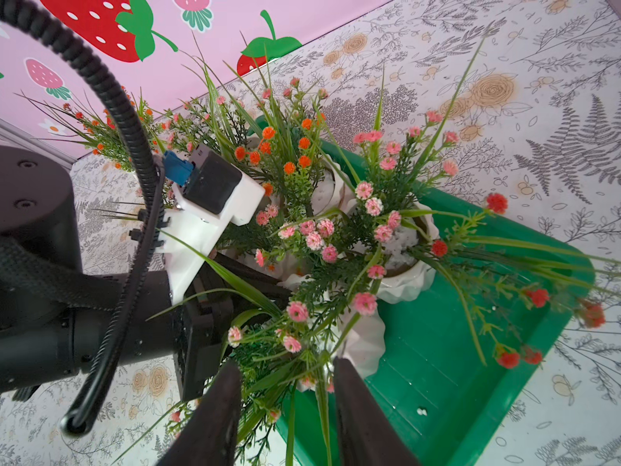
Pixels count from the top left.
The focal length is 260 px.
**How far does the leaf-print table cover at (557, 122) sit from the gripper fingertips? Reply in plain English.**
360 mm.

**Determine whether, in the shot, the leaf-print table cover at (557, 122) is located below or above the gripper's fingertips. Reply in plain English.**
The leaf-print table cover at (557, 122) appears above the gripper's fingertips in the shot.

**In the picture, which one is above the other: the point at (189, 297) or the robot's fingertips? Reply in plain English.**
In the picture, the point at (189, 297) is above the robot's fingertips.

